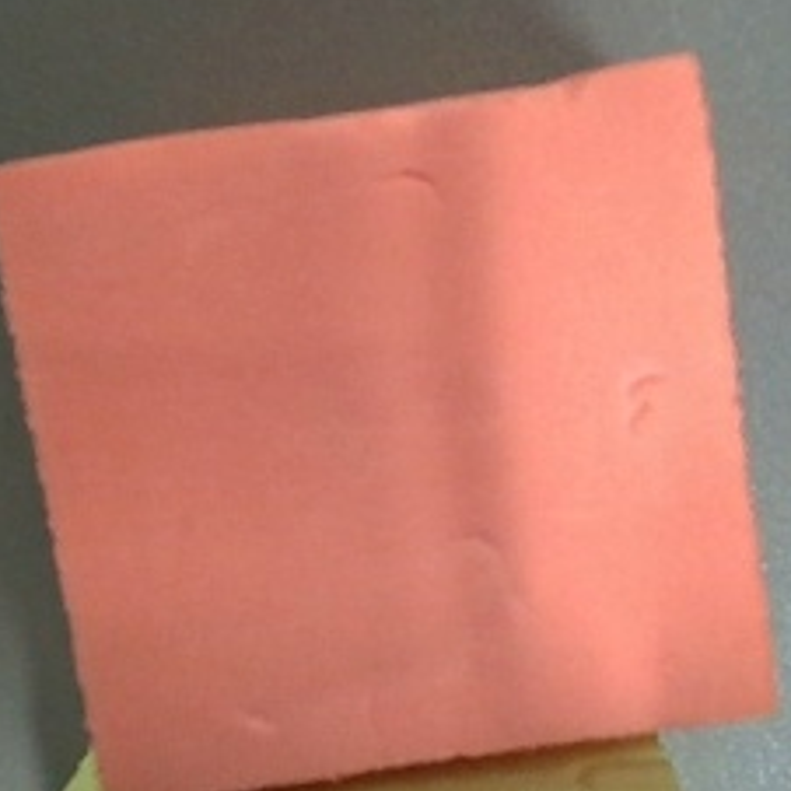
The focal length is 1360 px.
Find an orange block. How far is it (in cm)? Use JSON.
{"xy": [379, 379], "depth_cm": 11.8}
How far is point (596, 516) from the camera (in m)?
0.12
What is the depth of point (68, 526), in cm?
12.0
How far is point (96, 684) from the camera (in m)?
0.12
